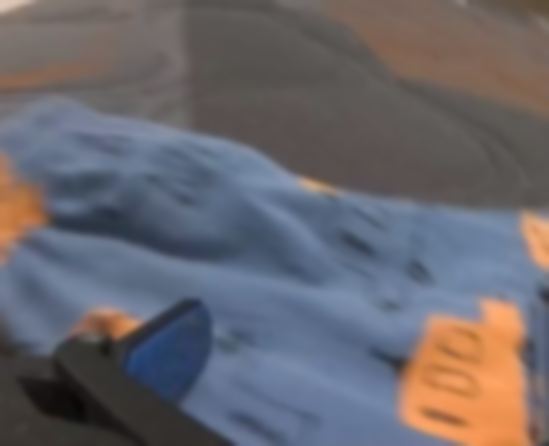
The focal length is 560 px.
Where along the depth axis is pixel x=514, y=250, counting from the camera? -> Maybe 23.9 cm.
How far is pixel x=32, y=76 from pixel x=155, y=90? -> Close to 9.5 cm.
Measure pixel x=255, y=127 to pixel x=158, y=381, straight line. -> approx 25.8 cm
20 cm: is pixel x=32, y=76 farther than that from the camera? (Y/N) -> Y
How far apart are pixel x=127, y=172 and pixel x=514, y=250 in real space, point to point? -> Somewhere around 17.2 cm.
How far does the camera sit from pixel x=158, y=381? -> Depth: 11.8 cm.
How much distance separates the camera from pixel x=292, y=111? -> Roughly 39.1 cm from the viewpoint.
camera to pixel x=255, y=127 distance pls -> 35.7 cm or so.
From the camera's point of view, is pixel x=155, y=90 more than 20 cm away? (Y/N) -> Y
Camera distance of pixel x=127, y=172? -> 19.9 cm or so.
